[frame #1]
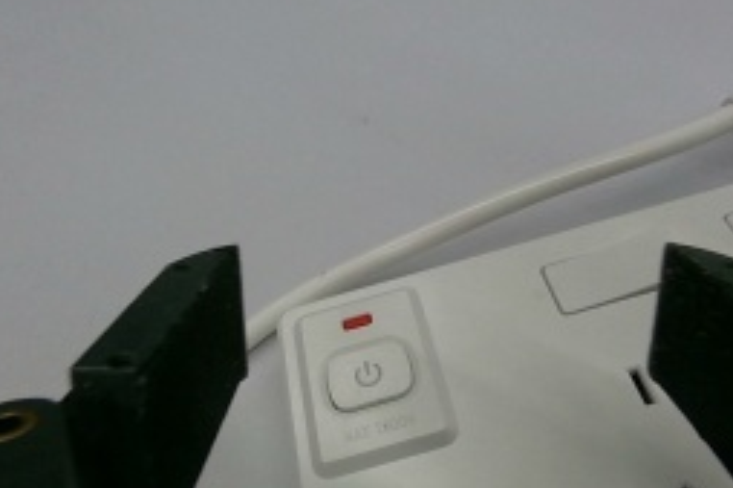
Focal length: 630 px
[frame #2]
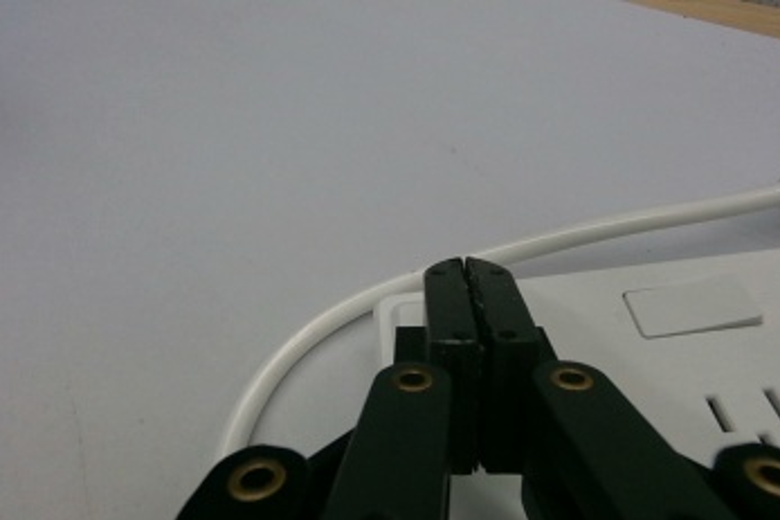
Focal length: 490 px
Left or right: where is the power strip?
right
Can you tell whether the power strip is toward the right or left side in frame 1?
right
